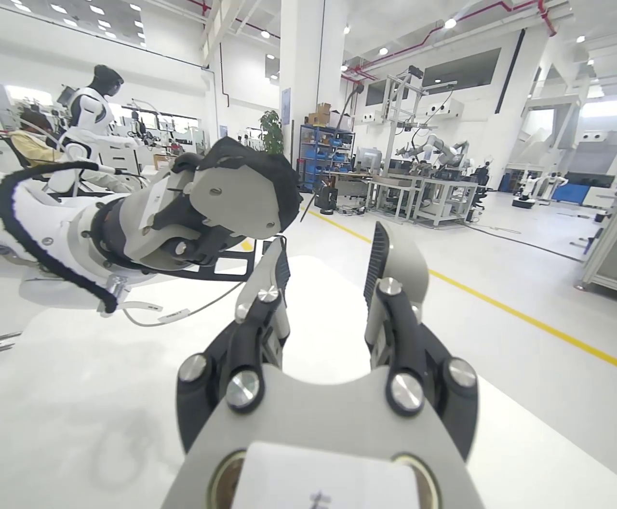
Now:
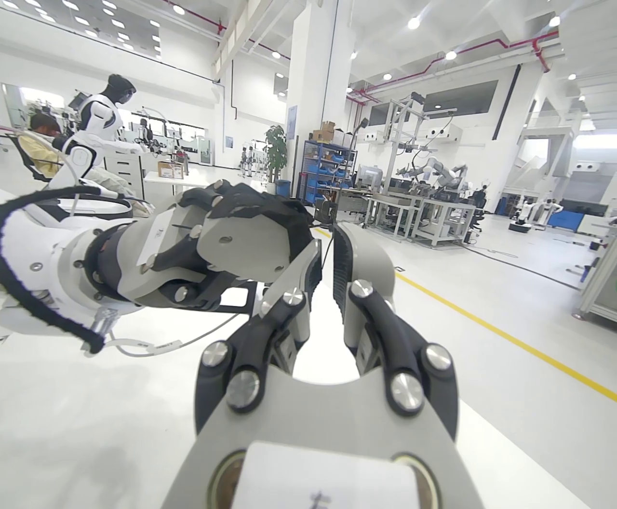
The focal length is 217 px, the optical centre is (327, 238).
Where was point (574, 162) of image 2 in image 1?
[581, 132]
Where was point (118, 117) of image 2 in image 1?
[109, 111]
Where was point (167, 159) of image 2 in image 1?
[163, 151]
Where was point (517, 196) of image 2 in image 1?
[521, 172]
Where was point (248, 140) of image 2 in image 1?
[243, 128]
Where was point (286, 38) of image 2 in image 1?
[274, 15]
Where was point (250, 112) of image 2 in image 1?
[243, 98]
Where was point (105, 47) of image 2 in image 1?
[86, 37]
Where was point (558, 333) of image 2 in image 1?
[559, 304]
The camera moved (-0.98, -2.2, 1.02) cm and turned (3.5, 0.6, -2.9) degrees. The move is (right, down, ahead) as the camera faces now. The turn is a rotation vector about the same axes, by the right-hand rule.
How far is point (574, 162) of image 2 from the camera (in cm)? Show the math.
In image 1: (581, 132)
Lens distortion: small
Corrected for the turn = (581, 132) rotated by (-3.5, -0.6, 2.9) degrees = (574, 161)
Disparity in y = 161 - 162 = -1 px, too small to triangulate
Depth by eye ~ 505.2 cm
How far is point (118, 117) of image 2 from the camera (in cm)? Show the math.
In image 1: (109, 111)
Lens distortion: small
Corrected for the turn = (109, 111) rotated by (-3.5, -0.6, 2.9) degrees = (118, 117)
Disparity in x = 118 - 118 = 0 px, too small to triangulate
Depth by eye ~ 203.7 cm
